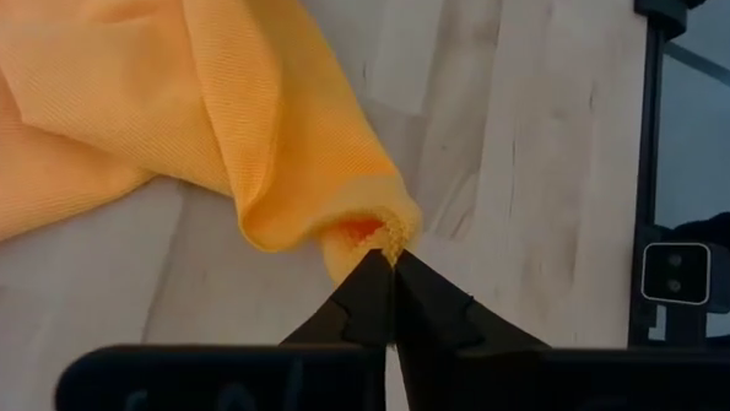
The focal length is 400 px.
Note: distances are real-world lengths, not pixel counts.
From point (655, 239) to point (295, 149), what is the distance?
298 millimetres

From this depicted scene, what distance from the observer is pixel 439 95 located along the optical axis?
281 millimetres

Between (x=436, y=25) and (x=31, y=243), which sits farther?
(x=436, y=25)

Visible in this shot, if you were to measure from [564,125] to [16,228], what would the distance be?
0.357 meters

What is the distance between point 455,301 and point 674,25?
0.436m

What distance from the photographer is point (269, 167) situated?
0.205 meters

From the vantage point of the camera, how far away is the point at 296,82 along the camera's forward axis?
217 mm

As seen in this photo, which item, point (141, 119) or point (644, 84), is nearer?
point (141, 119)

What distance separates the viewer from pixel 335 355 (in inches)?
1.36

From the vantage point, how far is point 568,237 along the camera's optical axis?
301mm

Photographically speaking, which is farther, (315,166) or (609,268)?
(609,268)

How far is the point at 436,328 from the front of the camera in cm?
6.7

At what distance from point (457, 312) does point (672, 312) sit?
1.001 ft

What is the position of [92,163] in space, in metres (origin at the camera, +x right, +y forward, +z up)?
(-0.137, 0.195, 0.021)

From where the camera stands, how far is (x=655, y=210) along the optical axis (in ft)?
1.101

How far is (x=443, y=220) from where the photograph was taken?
26.7 centimetres

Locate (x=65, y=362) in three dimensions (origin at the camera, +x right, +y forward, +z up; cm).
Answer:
(-14.2, 18.5, -7.5)

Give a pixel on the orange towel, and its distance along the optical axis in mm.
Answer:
(184, 102), 195 mm
